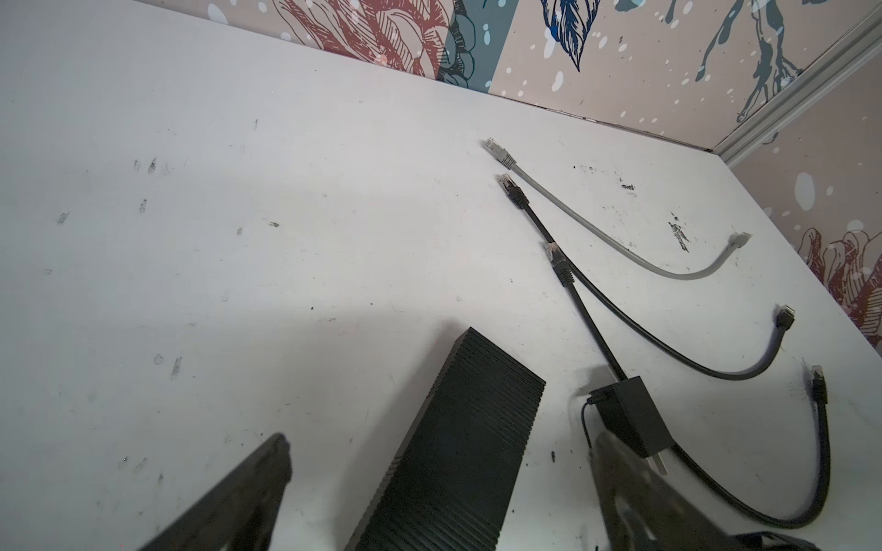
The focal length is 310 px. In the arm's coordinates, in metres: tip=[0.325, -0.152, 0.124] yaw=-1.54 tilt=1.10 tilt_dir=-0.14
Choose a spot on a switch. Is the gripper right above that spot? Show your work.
Switch: at (458, 453)
Going straight down, the gripper lands at: (376, 472)
Offset right in the image ≈ 0.043 m
Offset up in the image ≈ 0.008 m
Image right, in the arm's axes = (cos(yaw), sin(yaw)) = (cos(-1.54), sin(-1.54)) = (0.031, -1.000)
Image up, in the arm's axes = (-sin(yaw), cos(yaw)) = (1.000, 0.031)
Move = offset right × image right + offset up × image up = 0.043 × (0.031, -1.000) + 0.008 × (1.000, 0.031) = (0.009, -0.043) m
Goal = tip + move = (0.325, -0.152) + (0.009, -0.043) = (0.334, -0.195) m
Length of the move = √(0.009² + (-0.043)²) = 0.044 m
Lined up (within 0.02 m)? 0.044 ≥ 0.02, so no
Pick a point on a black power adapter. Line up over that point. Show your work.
Black power adapter: at (630, 418)
Going straight down, the gripper lands at: (376, 472)
Offset right in the image ≈ 0.179 m
Offset up in the image ≈ 0.031 m
Image right, in the arm's axes = (cos(yaw), sin(yaw)) = (cos(-1.54), sin(-1.54)) = (0.031, -1.000)
Image up, in the arm's axes = (-sin(yaw), cos(yaw)) = (1.000, 0.031)
Move = offset right × image right + offset up × image up = 0.179 × (0.031, -1.000) + 0.031 × (1.000, 0.031) = (0.037, -0.178) m
Goal = tip + move = (0.325, -0.152) + (0.037, -0.178) = (0.362, -0.330) m
Length of the move = √(0.037² + (-0.178)²) = 0.182 m
Lined up to begin with (within 0.02 m)? 0.182 ≥ 0.02, so no
